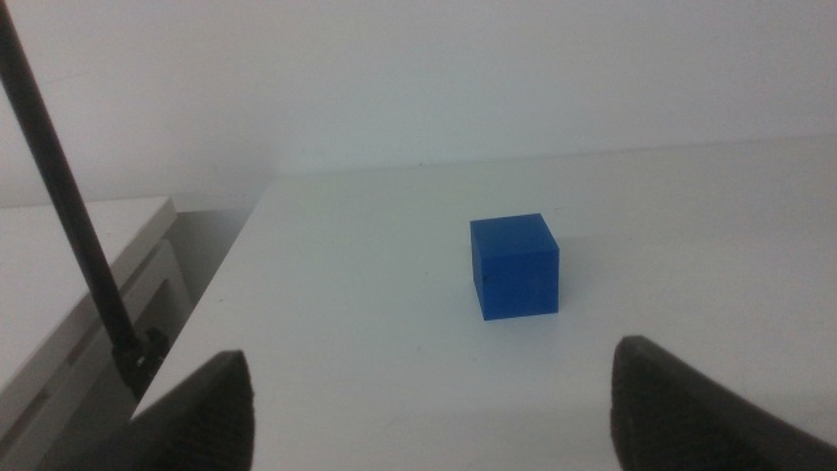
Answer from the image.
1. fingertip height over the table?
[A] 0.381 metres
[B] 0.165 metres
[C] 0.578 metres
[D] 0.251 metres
[B] 0.165 metres
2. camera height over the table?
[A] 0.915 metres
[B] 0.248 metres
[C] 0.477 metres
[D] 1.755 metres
[B] 0.248 metres
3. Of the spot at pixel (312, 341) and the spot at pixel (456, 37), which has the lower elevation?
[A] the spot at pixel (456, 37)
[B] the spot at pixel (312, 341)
[B] the spot at pixel (312, 341)
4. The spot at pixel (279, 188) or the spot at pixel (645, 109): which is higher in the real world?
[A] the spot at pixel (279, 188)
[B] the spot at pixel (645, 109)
[B] the spot at pixel (645, 109)
